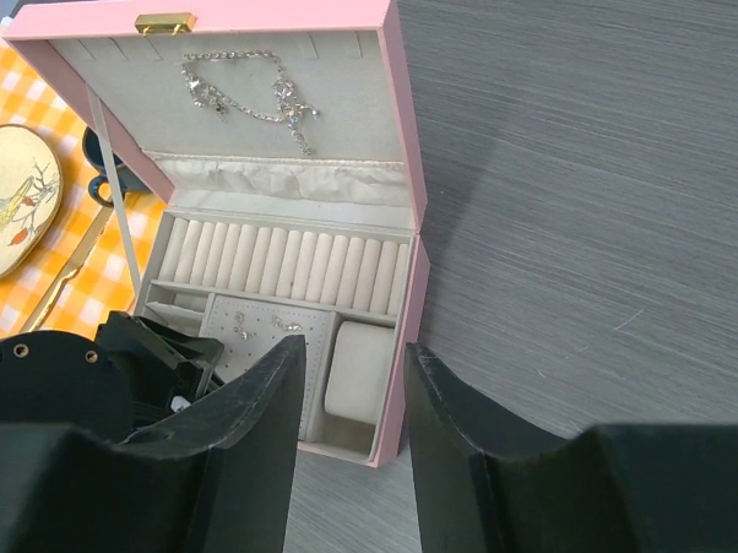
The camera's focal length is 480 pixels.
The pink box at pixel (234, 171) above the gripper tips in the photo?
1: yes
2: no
1

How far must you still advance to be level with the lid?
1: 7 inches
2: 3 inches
1

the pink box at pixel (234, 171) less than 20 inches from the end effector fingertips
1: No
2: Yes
2

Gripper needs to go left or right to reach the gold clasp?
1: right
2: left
2

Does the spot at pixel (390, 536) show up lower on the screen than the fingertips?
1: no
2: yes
2

